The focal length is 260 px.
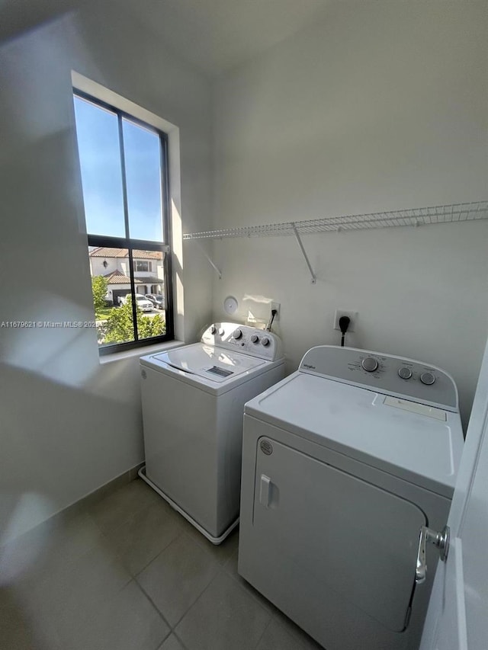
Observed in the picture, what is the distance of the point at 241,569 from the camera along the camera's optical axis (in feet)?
4.00

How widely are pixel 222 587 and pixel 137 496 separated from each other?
0.77m

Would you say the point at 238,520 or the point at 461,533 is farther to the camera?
the point at 238,520

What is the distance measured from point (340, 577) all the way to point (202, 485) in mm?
751

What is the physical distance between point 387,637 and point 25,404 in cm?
175

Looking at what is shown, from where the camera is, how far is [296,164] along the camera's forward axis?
1603mm

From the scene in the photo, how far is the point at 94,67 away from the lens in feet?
4.37

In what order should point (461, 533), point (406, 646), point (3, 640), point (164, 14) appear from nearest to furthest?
point (461, 533) < point (406, 646) < point (3, 640) < point (164, 14)

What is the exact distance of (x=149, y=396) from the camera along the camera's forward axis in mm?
1609

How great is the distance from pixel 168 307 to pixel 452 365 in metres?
1.83

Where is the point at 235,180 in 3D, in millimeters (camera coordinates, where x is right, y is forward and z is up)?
(-59, 1890, 1060)

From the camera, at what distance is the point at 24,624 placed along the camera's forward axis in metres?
1.08

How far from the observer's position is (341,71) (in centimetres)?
138

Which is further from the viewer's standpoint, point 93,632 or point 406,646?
point 93,632

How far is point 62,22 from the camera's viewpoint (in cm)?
120

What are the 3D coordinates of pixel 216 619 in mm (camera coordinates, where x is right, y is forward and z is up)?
(-117, 1120, -1280)

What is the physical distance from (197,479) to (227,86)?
2.59 m

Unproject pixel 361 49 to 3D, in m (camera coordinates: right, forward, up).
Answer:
(0.59, 1.31, 1.40)

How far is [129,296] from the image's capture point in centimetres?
178

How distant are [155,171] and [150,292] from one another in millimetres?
854

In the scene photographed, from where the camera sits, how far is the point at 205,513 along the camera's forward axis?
4.71ft

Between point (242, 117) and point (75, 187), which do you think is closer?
point (75, 187)

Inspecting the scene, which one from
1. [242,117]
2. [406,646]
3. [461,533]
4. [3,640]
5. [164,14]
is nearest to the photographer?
[461,533]
